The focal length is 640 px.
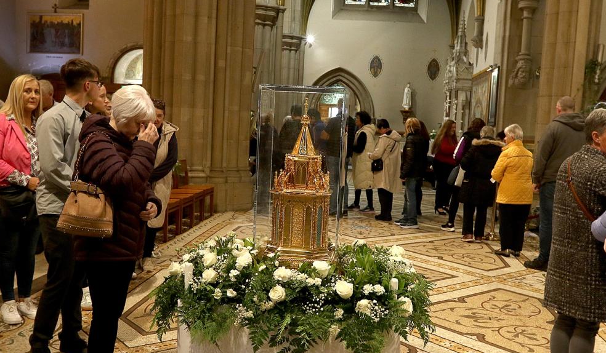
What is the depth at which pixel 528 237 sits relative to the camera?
355 inches

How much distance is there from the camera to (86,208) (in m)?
2.83

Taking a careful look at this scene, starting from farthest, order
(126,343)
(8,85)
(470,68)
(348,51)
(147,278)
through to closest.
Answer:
(348,51), (470,68), (8,85), (147,278), (126,343)

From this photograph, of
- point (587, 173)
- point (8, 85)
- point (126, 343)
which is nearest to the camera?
point (587, 173)

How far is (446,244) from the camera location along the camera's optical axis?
824 cm

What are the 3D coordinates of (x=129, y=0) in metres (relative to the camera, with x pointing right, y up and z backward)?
(-4.38, 4.42, -16.19)

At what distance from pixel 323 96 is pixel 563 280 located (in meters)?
1.60

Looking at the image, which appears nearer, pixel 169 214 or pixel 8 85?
pixel 169 214

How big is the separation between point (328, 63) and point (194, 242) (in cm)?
1995

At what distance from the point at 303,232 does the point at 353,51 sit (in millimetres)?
23756

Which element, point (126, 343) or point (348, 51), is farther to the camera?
point (348, 51)

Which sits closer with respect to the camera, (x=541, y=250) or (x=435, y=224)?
(x=541, y=250)

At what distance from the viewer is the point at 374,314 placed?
2745 mm

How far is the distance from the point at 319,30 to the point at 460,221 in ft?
56.5

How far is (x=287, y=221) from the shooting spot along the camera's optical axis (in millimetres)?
3164

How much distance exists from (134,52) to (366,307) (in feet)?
48.1

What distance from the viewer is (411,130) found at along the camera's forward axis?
957 cm

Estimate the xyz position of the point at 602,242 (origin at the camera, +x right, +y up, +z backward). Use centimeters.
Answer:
(153, -34, -327)

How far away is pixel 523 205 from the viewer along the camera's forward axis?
7.35m

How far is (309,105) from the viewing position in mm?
3161

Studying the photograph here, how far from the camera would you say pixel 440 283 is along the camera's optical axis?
240 inches

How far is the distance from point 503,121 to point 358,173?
452 centimetres

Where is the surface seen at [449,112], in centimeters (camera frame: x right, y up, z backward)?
(503, 220, -2201)
